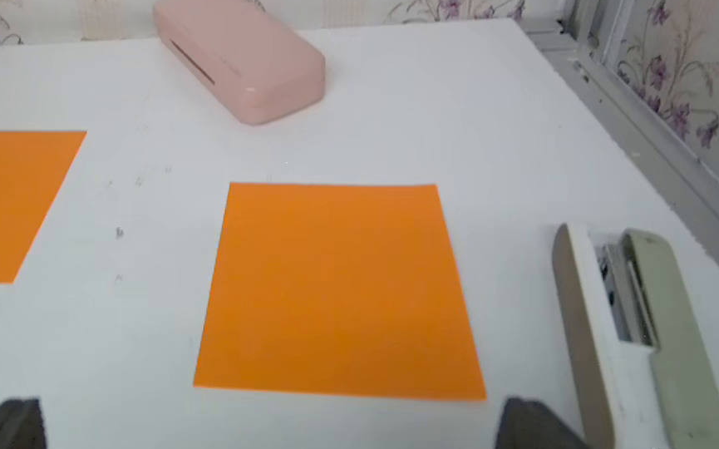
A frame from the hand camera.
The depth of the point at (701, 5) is 44.0 cm.
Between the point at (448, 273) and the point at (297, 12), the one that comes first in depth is the point at (448, 273).
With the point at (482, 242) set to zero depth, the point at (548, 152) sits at 5.5 cm.
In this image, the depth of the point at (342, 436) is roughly 23.3 cm.
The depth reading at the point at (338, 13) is 51.3 cm.
